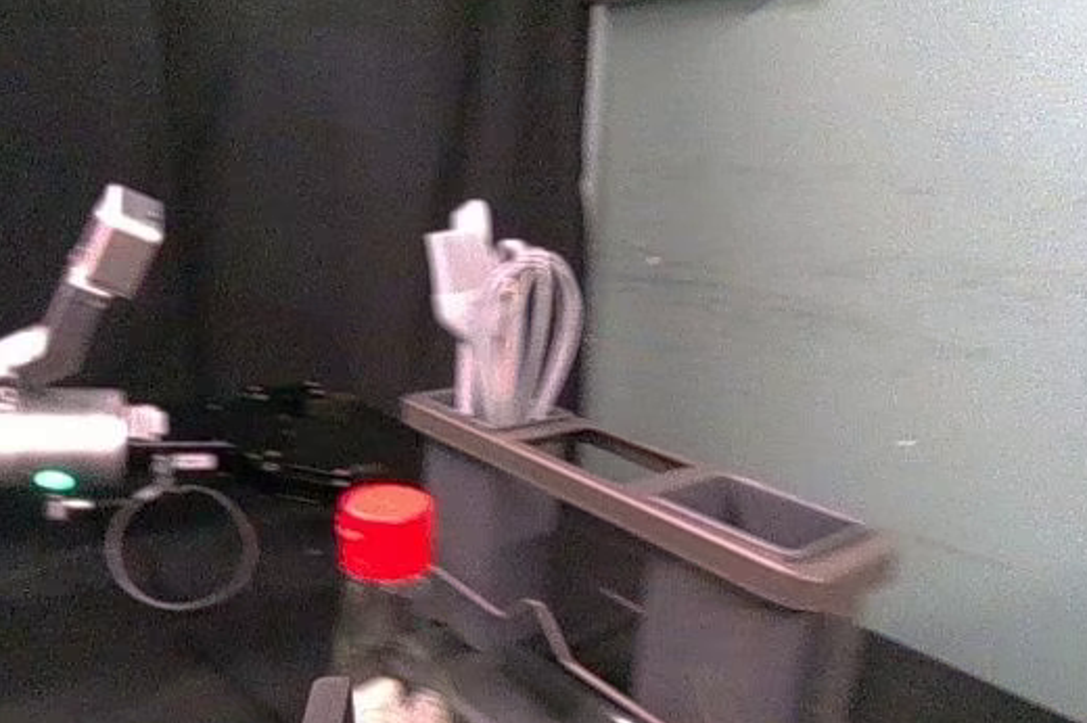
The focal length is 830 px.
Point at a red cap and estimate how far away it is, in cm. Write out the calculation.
Pixel: (383, 521)
Edges: (337, 532), (431, 532)
Size in the image = 431 − 337 = 94 px
Real size ≈ 3.0 cm
Depth = focal length × real size / size in the image = 830 × 3.0 / 94 = 26.5 cm
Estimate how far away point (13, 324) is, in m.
0.814
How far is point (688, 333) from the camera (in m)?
0.954
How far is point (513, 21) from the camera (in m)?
0.942
